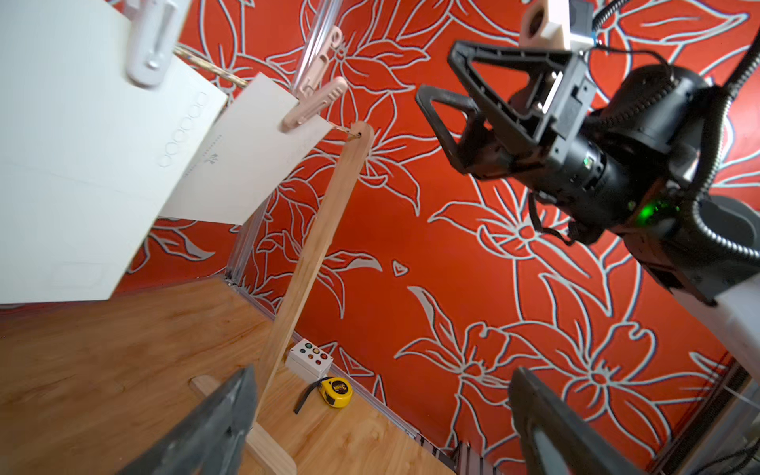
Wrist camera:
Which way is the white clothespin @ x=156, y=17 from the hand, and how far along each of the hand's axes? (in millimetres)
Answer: Head 99 millimetres left, 113 millimetres up and 80 millimetres forward.
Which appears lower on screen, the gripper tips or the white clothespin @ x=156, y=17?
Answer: In the camera image, the gripper tips appear lower than the white clothespin @ x=156, y=17.
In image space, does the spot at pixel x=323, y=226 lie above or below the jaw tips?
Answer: In the camera image, the spot at pixel x=323, y=226 is above the jaw tips.
